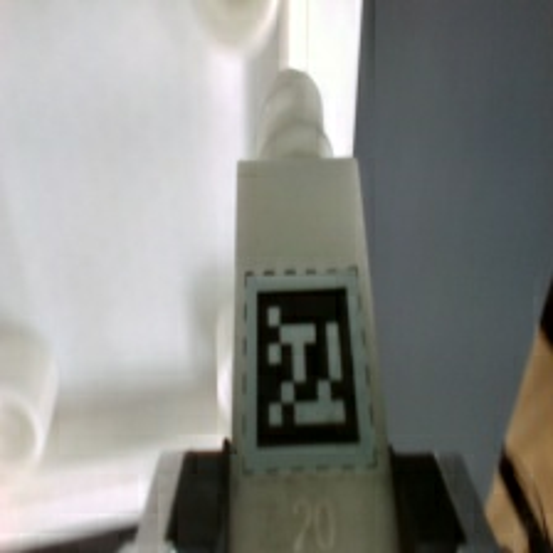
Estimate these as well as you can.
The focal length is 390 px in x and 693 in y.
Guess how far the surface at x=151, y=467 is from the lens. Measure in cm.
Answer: 20.8 centimeters
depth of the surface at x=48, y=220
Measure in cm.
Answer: 18.3 centimeters
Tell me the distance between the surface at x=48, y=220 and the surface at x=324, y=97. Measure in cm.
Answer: 13.2 centimeters
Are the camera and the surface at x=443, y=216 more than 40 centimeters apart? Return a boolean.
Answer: false
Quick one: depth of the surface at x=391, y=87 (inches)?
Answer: 7.6 inches
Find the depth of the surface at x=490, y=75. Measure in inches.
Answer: 7.9 inches
